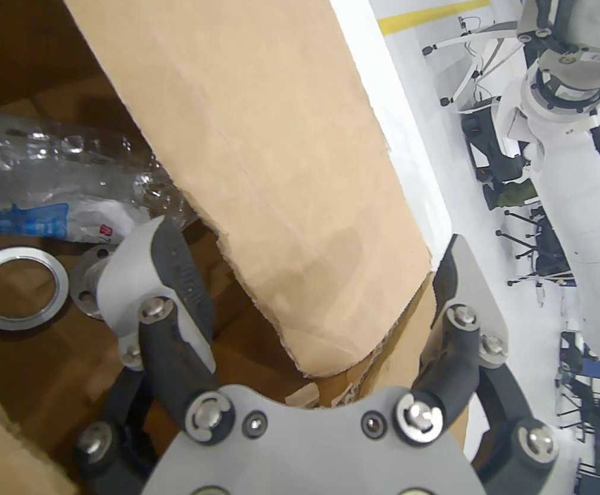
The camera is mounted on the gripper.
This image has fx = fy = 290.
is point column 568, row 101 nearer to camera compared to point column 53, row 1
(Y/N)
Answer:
N.
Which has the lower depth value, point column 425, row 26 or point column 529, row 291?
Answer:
Point column 425, row 26.
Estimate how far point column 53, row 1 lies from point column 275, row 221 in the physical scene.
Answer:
16.3 centimeters.
